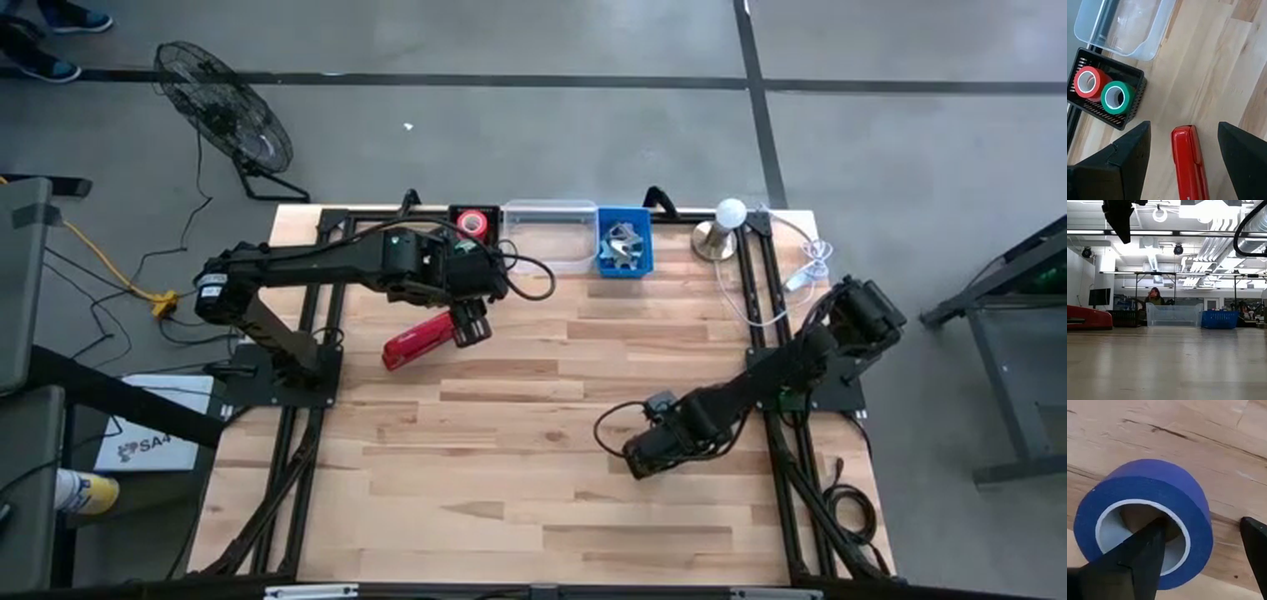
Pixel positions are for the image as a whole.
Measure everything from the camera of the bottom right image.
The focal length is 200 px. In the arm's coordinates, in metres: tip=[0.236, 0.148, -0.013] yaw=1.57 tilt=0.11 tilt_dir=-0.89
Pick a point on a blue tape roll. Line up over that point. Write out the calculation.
Blue tape roll: pixel (1144, 518)
Where the gripper would land: (1207, 523)
Offset right in the image ≈ -0.034 m
Offset up in the image ≈ 0.004 m
Image right, in the arm's axes = (cos(yaw), sin(yaw)) = (cos(1.57), sin(1.57)) = (0.001, 1.000)
Image up, in the arm's axes = (-sin(yaw), cos(yaw)) = (-1.000, 0.001)
Move = offset right × image right + offset up × image up = -0.034 × (0.001, 1.000) + 0.004 × (-1.000, 0.001) = (-0.004, -0.034) m
Goal = tip + move = (0.236, 0.148) + (-0.004, -0.034) = (0.232, 0.114) m
Distance to move = √((-0.004)² + (-0.034)²) = 0.034 m
Lined up before the move (within 0.02 m)? 0.034 ≥ 0.02, so no
